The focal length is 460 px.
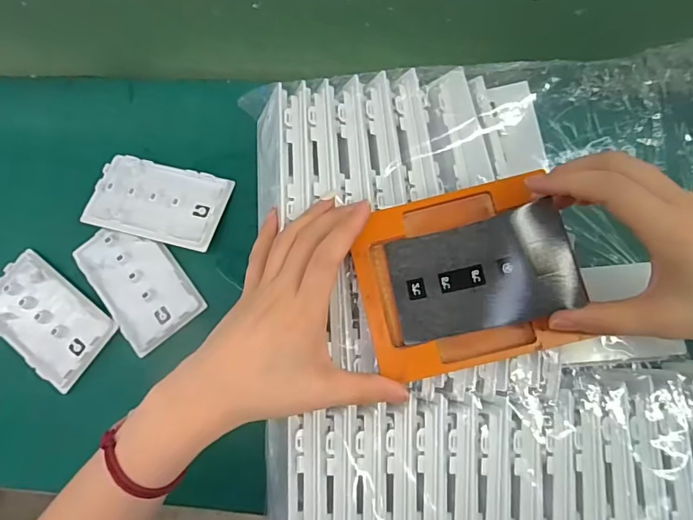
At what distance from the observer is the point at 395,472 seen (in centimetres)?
27.8

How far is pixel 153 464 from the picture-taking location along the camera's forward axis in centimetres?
24.8

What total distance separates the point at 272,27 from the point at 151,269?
23.1 cm

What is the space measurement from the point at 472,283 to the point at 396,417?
0.096m

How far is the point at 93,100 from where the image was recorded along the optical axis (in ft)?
1.255

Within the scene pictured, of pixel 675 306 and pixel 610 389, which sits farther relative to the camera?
pixel 610 389

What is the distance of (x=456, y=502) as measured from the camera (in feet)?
0.890

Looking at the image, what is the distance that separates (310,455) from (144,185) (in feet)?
0.804

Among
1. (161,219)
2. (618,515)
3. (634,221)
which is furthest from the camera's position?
(161,219)

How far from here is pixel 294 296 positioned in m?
0.264

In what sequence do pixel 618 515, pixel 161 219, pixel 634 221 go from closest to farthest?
1. pixel 634 221
2. pixel 618 515
3. pixel 161 219

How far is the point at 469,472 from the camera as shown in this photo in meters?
0.273

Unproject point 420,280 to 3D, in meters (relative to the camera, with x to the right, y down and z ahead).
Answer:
(0.047, 0.013, 0.289)

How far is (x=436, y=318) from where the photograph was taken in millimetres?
283

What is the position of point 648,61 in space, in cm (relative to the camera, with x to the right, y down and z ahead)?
(19.6, -12.9, 29.0)

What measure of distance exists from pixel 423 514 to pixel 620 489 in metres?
0.114

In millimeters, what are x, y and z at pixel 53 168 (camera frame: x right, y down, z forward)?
(-238, -75, 382)

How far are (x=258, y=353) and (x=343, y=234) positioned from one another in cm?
8.1

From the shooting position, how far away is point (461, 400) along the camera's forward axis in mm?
283

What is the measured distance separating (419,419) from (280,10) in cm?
35.4

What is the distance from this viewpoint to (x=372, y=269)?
29.3 centimetres

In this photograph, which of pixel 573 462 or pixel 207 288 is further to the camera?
pixel 207 288
